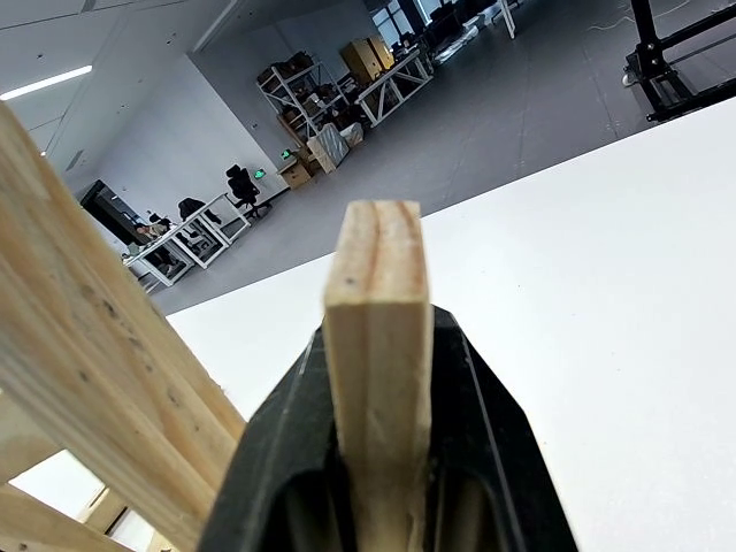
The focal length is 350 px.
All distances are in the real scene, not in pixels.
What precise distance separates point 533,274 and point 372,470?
197 mm

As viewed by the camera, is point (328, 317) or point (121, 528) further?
point (121, 528)

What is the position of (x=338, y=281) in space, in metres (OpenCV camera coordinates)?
(-0.007, -0.002, 0.057)

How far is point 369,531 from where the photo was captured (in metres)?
0.065

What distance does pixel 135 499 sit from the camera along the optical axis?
8.9 centimetres

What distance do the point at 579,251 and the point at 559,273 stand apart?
0.020 m

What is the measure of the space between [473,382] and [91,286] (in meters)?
0.094

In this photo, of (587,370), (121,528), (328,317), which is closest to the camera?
(328,317)

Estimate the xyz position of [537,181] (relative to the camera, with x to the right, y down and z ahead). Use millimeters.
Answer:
(133, -94, 293)

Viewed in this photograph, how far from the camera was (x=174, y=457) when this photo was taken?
9.5 centimetres

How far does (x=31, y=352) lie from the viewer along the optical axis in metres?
0.074

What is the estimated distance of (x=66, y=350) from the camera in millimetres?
79

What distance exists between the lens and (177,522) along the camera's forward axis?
0.096 meters

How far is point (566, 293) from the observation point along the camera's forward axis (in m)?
0.198

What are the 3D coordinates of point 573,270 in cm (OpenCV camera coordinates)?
(11.5, -1.4, 20.8)

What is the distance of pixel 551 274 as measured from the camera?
0.215 m

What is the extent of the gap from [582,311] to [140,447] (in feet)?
0.643

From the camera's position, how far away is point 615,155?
0.860 feet

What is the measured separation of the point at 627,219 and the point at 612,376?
112 mm

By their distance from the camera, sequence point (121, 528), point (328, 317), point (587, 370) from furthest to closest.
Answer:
point (121, 528) > point (587, 370) > point (328, 317)

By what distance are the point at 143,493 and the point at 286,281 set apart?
1.258 feet

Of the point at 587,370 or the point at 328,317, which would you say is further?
the point at 587,370
